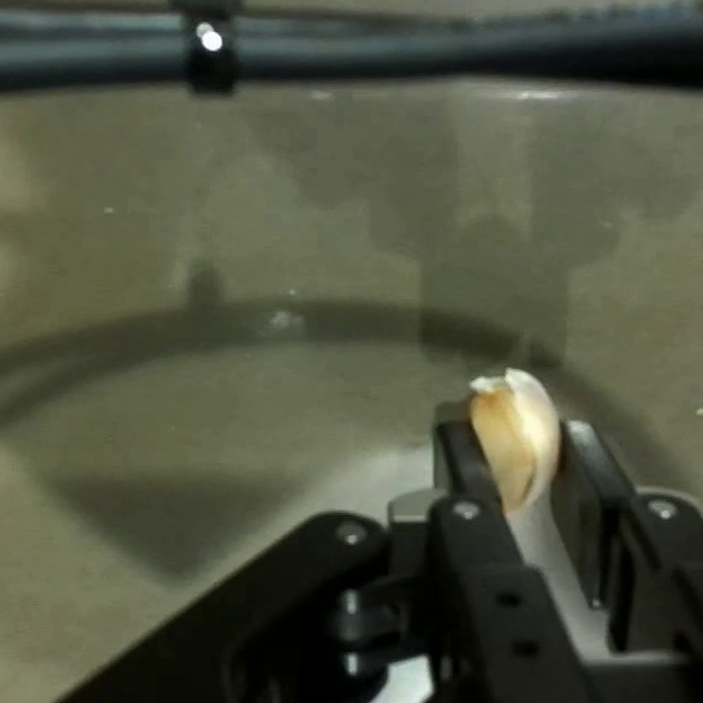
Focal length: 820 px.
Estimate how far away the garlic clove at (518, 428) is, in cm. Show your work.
Physical size ≈ 2.6 cm
Opposite edges: (498, 376), (543, 493)
Size in pixels = sqrt((543 - 498)^2 + (493 - 376)^2) = 125 px
Depth = focal length * physical size / size in pixels = 820 * 2.6 / 125 = 17.1 cm
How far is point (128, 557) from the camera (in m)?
0.212
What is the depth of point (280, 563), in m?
0.113
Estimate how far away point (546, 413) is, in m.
0.166
